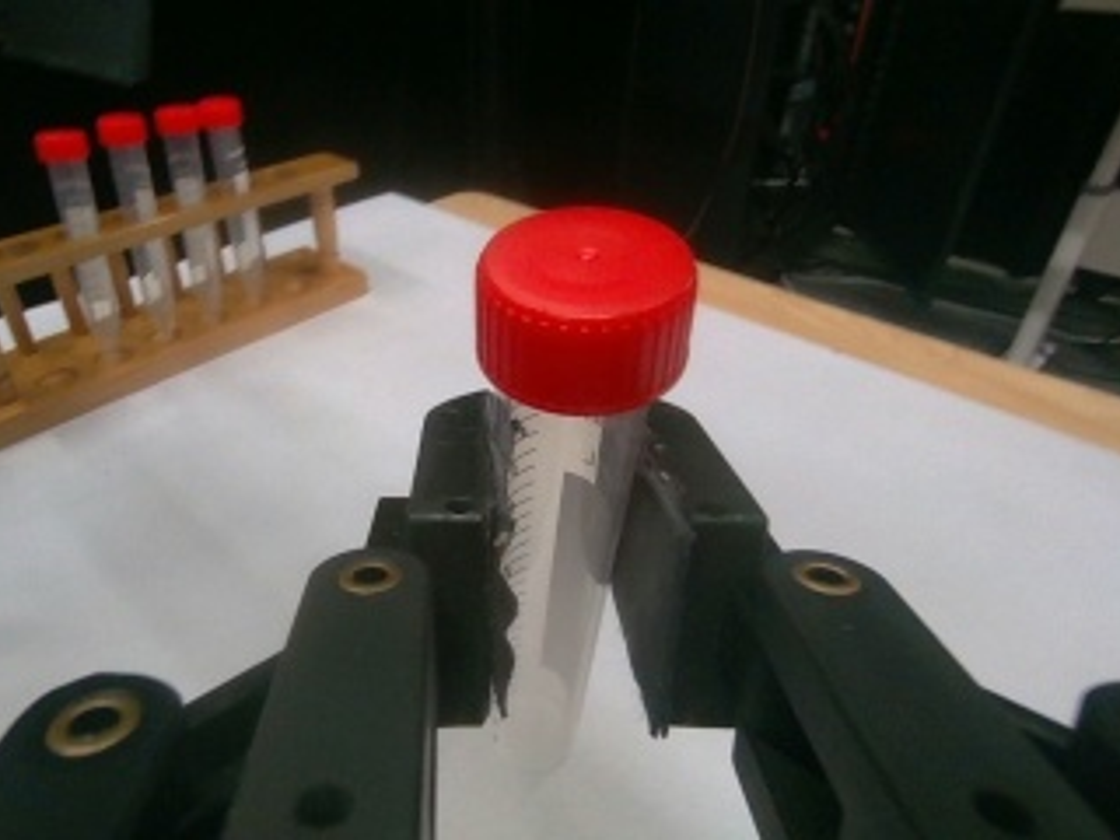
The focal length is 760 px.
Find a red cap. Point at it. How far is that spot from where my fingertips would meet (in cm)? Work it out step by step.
Where the fingertips would meet: pixel (538, 463), depth ≈ 11.2 cm
Red cap: pixel (586, 288), depth ≈ 5.7 cm
Forward = object depth - fingertip depth = 5.7 - 11.2 = -5.5 cm
Right of the fingertips ≈ -0.1 cm
Down from the fingertips ≈ -1.6 cm
Distance = sqrt(forward^2 + right^2 + down^2) = sqrt((-5.5)^2 + (-0.1)^2 + (-1.6)^2) = 5.7 cm
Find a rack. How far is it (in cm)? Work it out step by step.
Position in the image: (33, 379)
Edge pixels: (127, 223), (168, 375)
Size in the image = sqrt((168 - 127)^2 + (375 - 223)^2) = 157 px
True size ≈ 8.4 cm
Distance from the camera = focal length * true size / size in the image = 760 * 8.4 / 157 = 40.7 cm
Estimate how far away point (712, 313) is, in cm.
47.7
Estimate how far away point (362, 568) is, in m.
0.071
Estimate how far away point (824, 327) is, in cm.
50.1
